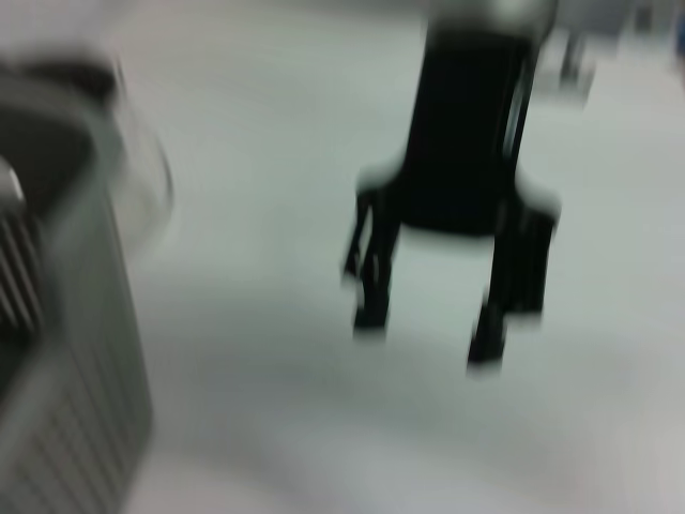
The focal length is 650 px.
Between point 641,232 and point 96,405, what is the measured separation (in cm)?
40.7

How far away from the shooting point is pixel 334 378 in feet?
1.26

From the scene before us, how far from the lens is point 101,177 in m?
0.22

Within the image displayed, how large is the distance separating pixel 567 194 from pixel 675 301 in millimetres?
119

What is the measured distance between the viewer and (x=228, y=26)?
0.68 m

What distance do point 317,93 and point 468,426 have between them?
0.35 meters

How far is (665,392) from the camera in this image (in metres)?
0.39

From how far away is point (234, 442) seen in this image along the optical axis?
35.1 cm

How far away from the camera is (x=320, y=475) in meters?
0.34

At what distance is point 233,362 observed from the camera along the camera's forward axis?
1.271 ft

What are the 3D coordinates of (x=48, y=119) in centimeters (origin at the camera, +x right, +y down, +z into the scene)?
(-10.8, -5.3, 24.8)

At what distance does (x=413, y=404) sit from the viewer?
14.77 inches

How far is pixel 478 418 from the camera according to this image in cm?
37.2

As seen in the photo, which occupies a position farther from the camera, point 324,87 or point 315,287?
point 324,87

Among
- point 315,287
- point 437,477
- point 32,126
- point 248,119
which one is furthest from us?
point 248,119

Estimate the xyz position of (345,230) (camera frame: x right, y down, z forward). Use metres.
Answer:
(0.007, -0.022, 0.474)

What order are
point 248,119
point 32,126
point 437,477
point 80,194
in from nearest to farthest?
point 80,194 → point 32,126 → point 437,477 → point 248,119

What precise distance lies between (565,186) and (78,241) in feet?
1.39

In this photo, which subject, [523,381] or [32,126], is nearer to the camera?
[32,126]

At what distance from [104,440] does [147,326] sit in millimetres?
137

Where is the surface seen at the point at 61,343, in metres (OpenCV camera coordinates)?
(-0.085, 0.026, 0.204)

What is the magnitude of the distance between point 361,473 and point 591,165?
0.34 meters

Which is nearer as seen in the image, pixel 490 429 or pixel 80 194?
pixel 80 194
